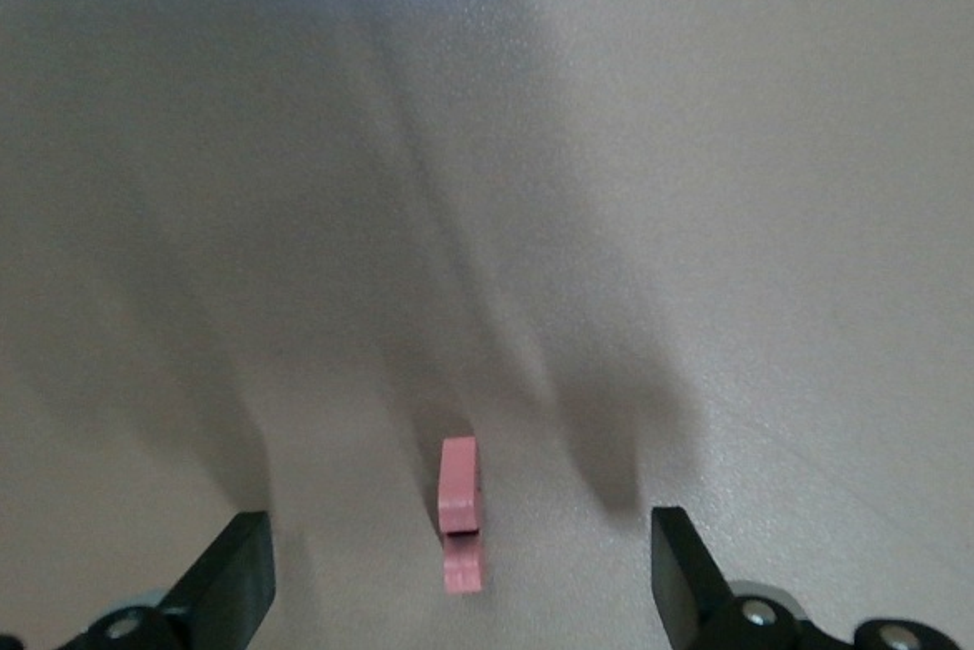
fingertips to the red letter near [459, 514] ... 2.3 cm
